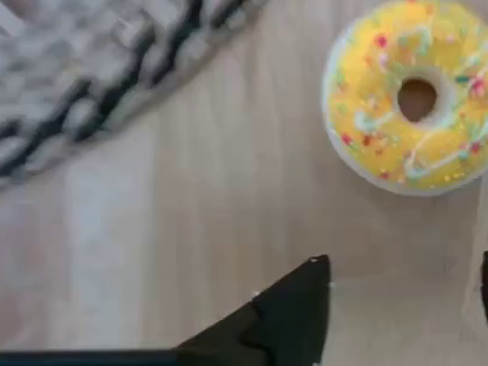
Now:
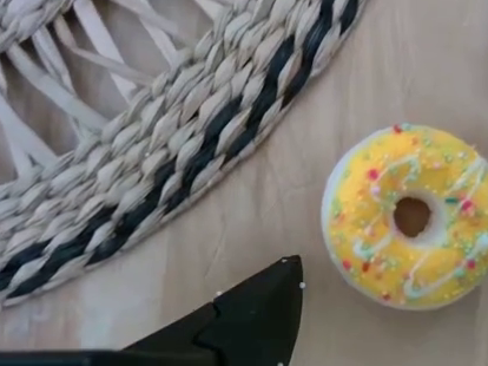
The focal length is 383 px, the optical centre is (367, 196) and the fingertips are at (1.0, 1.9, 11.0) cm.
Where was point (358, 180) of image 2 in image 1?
[366, 46]
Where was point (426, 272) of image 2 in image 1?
[429, 152]
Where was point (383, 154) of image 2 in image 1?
[394, 21]
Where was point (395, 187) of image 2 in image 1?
[404, 59]
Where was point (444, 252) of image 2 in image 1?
[449, 132]
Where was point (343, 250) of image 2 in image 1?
[343, 123]
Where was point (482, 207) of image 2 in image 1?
out of view
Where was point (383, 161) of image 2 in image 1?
[394, 28]
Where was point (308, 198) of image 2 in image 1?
[304, 81]
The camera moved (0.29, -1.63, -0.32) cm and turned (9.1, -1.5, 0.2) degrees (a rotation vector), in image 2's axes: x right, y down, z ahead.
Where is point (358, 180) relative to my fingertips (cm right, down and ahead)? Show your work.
Match in image 1: (366, 46)
Lens distortion: small
Corrected for the turn = (366, 46) rotated by (-9.1, 1.5, -0.2) degrees = (375, 113)
Disparity in y = 113 - 180 = -67 px
Pixels from centre = 113 - 196 = -83 px
Depth = (focal length × move down - pixels from centre × move ahead) / disparity = (383 × (-1.63) - (-83) × (-0.32)) / (-67) = (-624.29 - 26.56) / (-67) = -650.85 / (-67) = 9.7 cm
Right of the camera = (x - centre x) × depth / focal length = (358 - 367) × 9.7 / 383 = -0.2 cm
Down from the camera = (y - centre y) × depth / focal length = (180 - 196) × 9.7 / 383 = -0.4 cm
From the fingertips = (right, down, depth) - fingertips = (-0.2, -0.4, 9.7) - (1.0, 1.9, 11.0) = (-1.2, -2.3, -1.3) cm
If I closed now, would that point be between the fingertips? no
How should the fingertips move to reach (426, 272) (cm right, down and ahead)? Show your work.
Match in image 1: (429, 152)
Lens distortion: small
Corrected for the turn = (429, 152) rotated by (-9.1, 1.5, -0.2) degrees = (439, 213)
Disparity in y = 213 - 272 = -59 px
Pixels from centre = 213 - 196 = 17 px
Depth = (focal length × move down - pixels from centre × move ahead) / disparity = (383 × (-1.63) - 17 × (-0.32)) / (-59) = (-624.29 - (-5.44)) / (-59) = -618.85 / (-59) = 10.5 cm
Right of the camera = (x - centre x) × depth / focal length = (426 - 367) × 10.5 / 383 = 1.6 cm
Down from the camera = (y - centre y) × depth / focal length = (272 - 196) × 10.5 / 383 = 2.1 cm
From the fingertips = (right, down, depth) - fingertips = (1.6, 2.1, 10.5) - (1.0, 1.9, 11.0) = (0.6, 0.2, -0.5) cm
If I closed now, would that point be between the fingertips? yes
